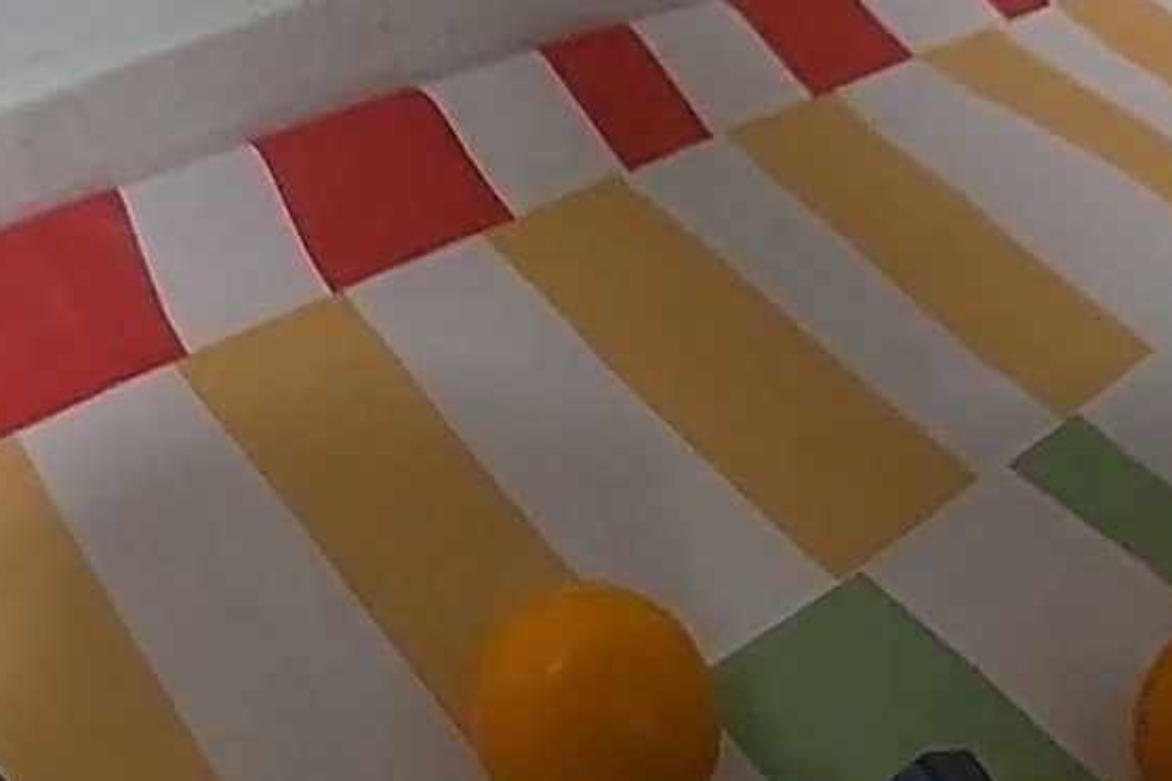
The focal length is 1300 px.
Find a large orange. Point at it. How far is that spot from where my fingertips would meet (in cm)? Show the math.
Where the fingertips would meet: at (442, 756), depth ~ 13.1 cm
Large orange: at (594, 704), depth ~ 15.6 cm
Forward = object depth - fingertip depth = 15.6 - 13.1 = 2.5 cm
Right of the fingertips ~ 1.9 cm
Down from the fingertips ~ 0.0 cm
Total distance = sqrt(forward**2 + right**2 + down**2) = sqrt(2.5**2 + 1.9**2 + 0.0**2) = 3.1 cm
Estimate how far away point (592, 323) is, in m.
0.244
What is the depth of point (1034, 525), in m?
0.206
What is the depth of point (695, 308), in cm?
24.7
